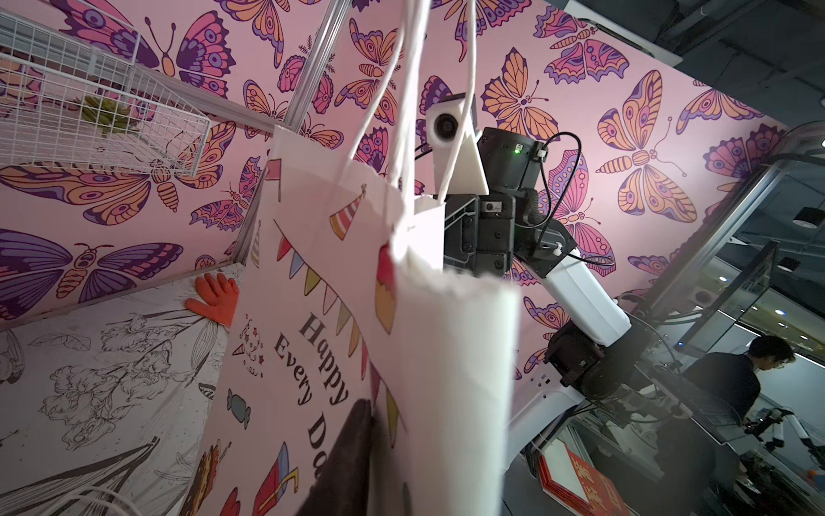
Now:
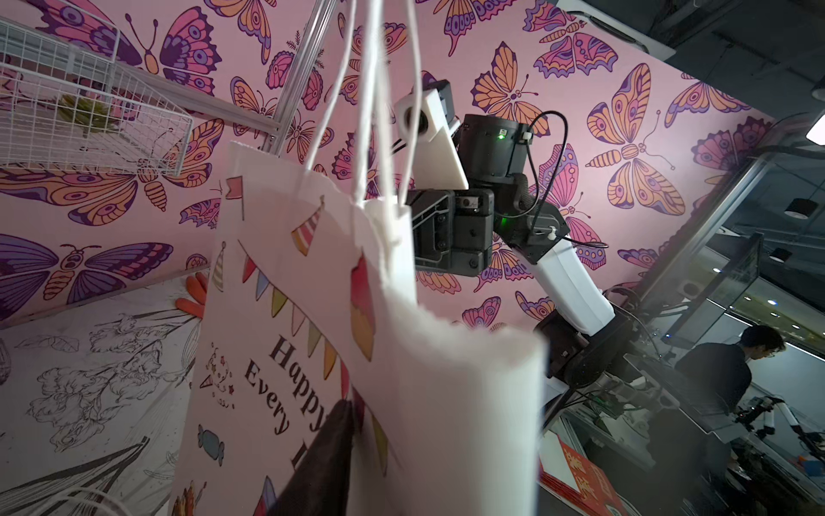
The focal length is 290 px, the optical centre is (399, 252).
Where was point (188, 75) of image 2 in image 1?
[203, 77]
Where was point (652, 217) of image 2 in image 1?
[663, 223]
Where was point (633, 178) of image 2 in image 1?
[643, 185]
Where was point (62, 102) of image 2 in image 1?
[83, 102]
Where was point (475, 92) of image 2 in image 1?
[485, 97]
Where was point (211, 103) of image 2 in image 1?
[224, 105]
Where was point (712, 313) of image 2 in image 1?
[722, 324]
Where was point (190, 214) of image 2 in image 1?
[200, 215]
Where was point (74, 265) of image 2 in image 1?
[87, 264]
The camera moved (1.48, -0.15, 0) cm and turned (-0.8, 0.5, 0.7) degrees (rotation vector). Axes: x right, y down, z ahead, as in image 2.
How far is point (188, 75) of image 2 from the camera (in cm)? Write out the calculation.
In image 1: (203, 77)
Lens distortion: small, but non-square pixels can throw off triangulation
Depth by eye ≈ 53.1 cm
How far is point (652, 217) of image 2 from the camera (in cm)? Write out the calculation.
In image 1: (663, 223)
Lens distortion: small
Without the rotation = (663, 223) rotated by (0.8, -0.5, -0.7) degrees = (658, 216)
Parallax in x = 658 − 652 = 6 px, too small to triangulate
Depth by eye ≈ 65.0 cm
